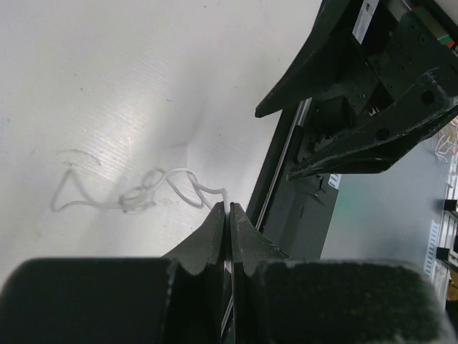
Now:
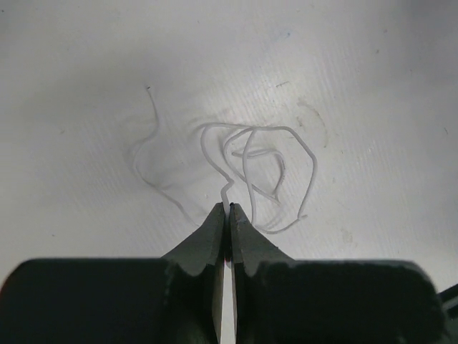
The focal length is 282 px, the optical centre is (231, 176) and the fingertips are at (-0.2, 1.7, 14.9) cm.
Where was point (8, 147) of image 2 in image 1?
out of view
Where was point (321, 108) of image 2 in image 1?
[75, 144]
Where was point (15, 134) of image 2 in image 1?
out of view
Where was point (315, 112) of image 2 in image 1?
[73, 150]
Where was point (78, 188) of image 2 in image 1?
out of view
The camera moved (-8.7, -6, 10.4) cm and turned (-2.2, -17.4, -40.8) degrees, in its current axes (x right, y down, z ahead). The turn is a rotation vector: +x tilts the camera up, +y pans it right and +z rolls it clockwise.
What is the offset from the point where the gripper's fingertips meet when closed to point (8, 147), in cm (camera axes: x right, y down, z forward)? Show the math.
In image 1: out of view, so can't triangulate
Estimated depth ≈ 20.1 cm
Right of the camera ≈ -16.1 cm
Down from the camera ≈ -2.1 cm
From the fingertips = (right, down, depth) - fingertips = (-16.1, -2.1, 20.1) - (-0.2, 1.7, 14.9) = (-15.9, -3.8, 5.2) cm
Between the fingers? no
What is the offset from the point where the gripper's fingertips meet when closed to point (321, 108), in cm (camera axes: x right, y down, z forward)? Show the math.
In image 1: (75, 144)
Lens distortion: small
Without the rotation = (75, 144) rotated by (2.2, 17.4, 40.8) degrees = (222, 78)
Disparity in x = 222 - 321 = -99 px
Pixels from centre = 222 - 231 = -9 px
Depth = (focal length * move right - pixels from centre * move ahead) / disparity = (282 * (-8.7) - (-9) * 10.4) / (-99) = (-2453.4 - (-93.6)) / (-99) = -2359.8 / (-99) = 23.8 cm
Right of the camera = (x - centre x) * depth / focal length = (321 - 231) * 23.8 / 282 = 7.6 cm
Down from the camera = (y - centre y) * depth / focal length = (108 - 176) * 23.8 / 282 = -5.7 cm
From the fingertips = (right, down, depth) - fingertips = (7.6, -5.7, 23.8) - (-0.2, 1.7, 14.9) = (7.8, -7.4, 8.9) cm
Between the fingers? no
